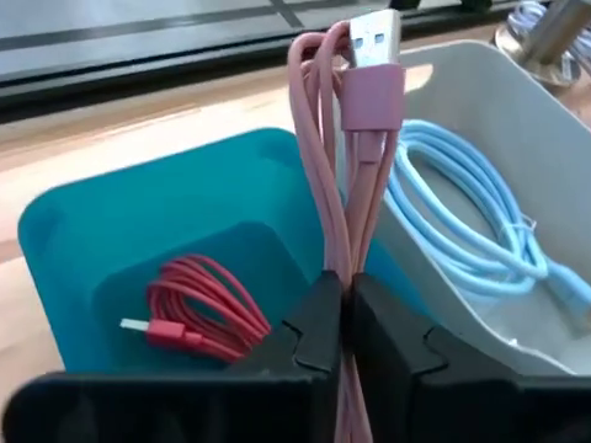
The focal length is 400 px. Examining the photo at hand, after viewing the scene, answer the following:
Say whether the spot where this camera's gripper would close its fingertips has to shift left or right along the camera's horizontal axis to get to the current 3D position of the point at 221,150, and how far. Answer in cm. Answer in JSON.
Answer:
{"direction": "left", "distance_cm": 4.8}

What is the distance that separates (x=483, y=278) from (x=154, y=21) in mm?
1950

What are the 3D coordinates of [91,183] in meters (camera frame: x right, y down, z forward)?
(-0.085, -0.016, 0.167)

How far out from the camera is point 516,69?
0.261 meters

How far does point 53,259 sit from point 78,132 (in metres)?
0.135

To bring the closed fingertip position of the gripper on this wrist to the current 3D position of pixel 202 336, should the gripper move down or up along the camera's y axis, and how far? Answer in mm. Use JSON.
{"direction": "down", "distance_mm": 34}

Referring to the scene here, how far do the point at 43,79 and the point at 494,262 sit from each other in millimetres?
304

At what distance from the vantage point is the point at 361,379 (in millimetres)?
85

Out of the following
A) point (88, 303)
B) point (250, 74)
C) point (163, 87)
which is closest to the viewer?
point (88, 303)

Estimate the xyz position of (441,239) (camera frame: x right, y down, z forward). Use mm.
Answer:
(77, 9, 209)

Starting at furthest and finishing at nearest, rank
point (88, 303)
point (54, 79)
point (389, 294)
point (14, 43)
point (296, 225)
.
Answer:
point (14, 43) > point (54, 79) > point (296, 225) > point (88, 303) > point (389, 294)

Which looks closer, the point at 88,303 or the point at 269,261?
the point at 88,303

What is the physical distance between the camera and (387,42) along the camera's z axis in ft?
0.306

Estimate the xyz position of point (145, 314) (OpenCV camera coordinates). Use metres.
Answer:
(-0.075, 0.047, 0.202)

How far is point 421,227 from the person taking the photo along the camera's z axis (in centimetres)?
20.9

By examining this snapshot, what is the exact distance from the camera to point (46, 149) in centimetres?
24.9

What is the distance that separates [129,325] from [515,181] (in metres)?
0.268

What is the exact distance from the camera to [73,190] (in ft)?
0.542

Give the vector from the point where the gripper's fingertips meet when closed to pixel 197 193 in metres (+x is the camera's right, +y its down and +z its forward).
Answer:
(-0.062, -0.034, 0.093)

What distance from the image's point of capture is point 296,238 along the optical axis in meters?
0.233

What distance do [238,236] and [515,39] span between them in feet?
1.343

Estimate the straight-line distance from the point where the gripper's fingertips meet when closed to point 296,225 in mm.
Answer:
122

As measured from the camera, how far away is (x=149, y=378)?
1.38 inches

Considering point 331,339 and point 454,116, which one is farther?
point 454,116

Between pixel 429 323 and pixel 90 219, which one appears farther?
pixel 90 219

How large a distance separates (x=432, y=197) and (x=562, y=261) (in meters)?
0.132

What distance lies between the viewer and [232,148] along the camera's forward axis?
0.643 ft
